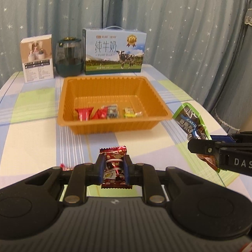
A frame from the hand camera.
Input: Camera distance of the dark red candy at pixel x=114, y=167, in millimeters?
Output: 145 mm.
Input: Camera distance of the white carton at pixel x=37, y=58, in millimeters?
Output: 455 mm.
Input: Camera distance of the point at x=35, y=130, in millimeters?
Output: 329 mm.
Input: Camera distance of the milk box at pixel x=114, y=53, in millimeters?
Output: 577 mm.
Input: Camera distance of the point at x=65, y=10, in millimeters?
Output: 549 mm.
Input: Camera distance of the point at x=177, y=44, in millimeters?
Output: 855 mm.
